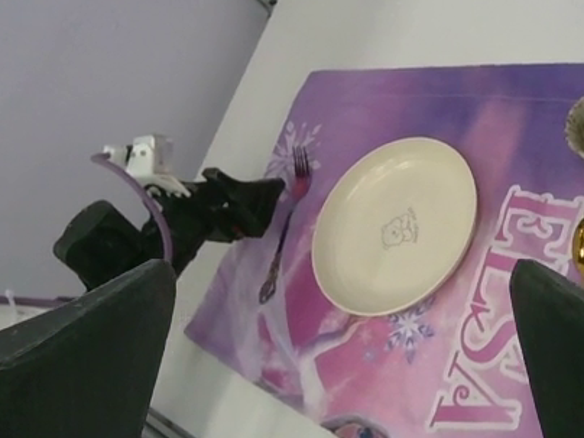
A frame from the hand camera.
Quick one: depth of the point at x=33, y=80? In centimetres, please. Just the number.
84
Please report the distance between the lens and the point at x=548, y=159. In centimetres, please. Just the number.
50
between the point at x=522, y=419 and the point at x=534, y=87 which is further from camera
point at x=534, y=87
Is the point at x=29, y=276 out past 40 cm from the camera?
yes
Depth of the point at x=252, y=210 from the viewer? In centimetres, please. Just the number.
66
what's the real distance the point at x=548, y=159 to the point at x=252, y=210
In centimetres, please. Just the number.
33
